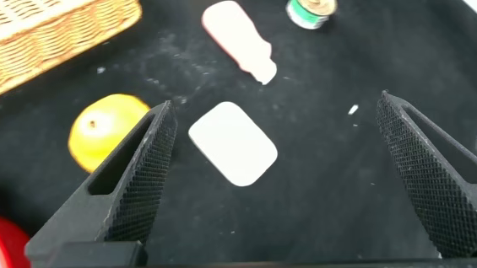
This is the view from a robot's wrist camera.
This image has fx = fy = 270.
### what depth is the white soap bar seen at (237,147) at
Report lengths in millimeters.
About 292 millimeters

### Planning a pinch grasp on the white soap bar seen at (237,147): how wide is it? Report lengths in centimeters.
About 8.8 centimeters

